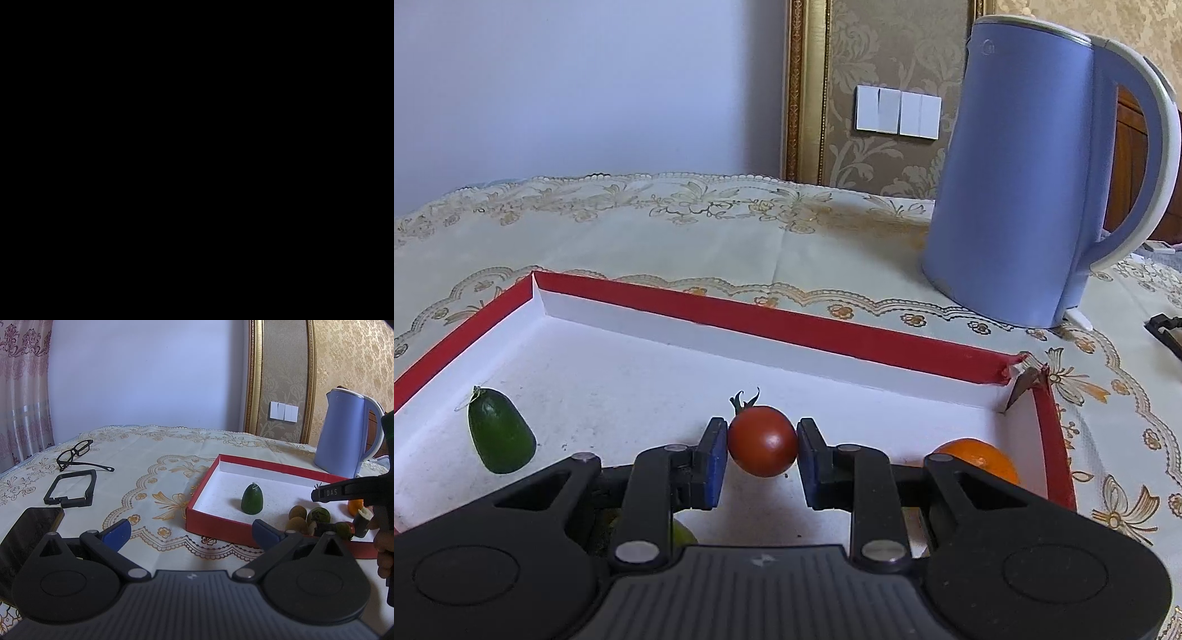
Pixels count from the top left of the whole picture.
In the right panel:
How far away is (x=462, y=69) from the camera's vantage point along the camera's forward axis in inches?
24.70

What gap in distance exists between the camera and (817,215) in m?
0.45

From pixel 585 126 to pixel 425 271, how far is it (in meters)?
0.57

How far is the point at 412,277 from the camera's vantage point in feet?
1.02

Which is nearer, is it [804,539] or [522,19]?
[804,539]

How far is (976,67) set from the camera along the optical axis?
0.25m

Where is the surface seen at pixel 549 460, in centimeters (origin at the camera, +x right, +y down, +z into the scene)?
(-11.0, 6.5, 16.4)

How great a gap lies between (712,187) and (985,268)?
0.36 meters

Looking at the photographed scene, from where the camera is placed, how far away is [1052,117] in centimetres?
21.7

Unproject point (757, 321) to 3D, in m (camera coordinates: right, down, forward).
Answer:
(-0.016, 0.001, 0.225)

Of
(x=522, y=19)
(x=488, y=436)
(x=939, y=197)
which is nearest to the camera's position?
(x=488, y=436)

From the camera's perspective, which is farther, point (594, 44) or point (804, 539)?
point (594, 44)

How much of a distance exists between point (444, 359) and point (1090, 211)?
1.417 ft

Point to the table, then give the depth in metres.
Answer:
(710, 246), 0.371 metres

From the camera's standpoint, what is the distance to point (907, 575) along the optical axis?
53 millimetres

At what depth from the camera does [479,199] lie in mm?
504

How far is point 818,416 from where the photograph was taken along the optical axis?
8.03 inches

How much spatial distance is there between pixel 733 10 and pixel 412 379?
831 millimetres
